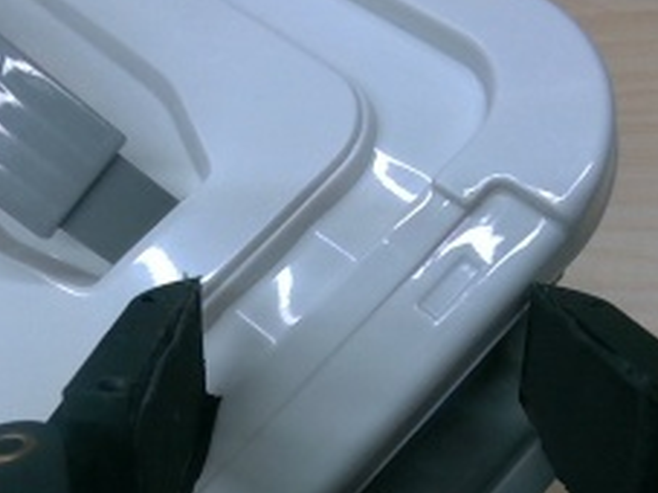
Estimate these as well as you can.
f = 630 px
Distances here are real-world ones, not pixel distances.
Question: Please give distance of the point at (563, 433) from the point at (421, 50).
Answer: 11.2 centimetres

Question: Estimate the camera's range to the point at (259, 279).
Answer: 13.4 centimetres

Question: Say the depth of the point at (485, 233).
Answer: 11.4 centimetres

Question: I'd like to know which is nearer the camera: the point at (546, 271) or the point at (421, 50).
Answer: The point at (546, 271)

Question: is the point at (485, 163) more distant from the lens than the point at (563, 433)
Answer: Yes

